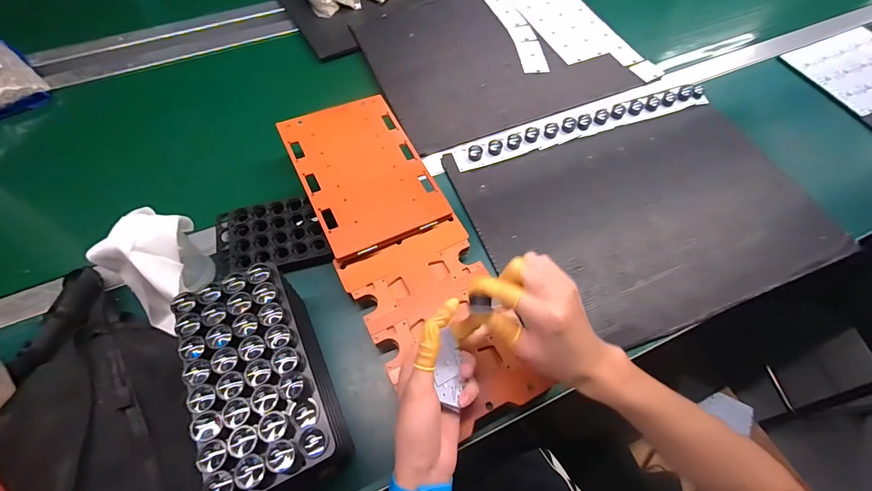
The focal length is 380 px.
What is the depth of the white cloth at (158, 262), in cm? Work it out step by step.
Opposite edges: (90, 247), (175, 335)
Real size ≈ 13.8 cm
Apparent size = √((175 - 90)² + (335 - 247)²) = 122 px
Distance = focal length · real size / apparent size = 380 · 13.8 / 122 = 43.0 cm
